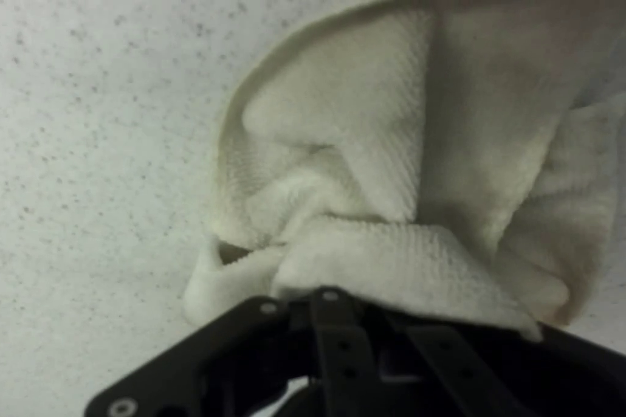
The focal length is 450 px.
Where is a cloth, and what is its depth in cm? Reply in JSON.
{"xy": [415, 190], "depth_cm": 13.8}
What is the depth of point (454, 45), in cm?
13.5
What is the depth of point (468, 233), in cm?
16.0
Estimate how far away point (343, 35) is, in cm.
13.4
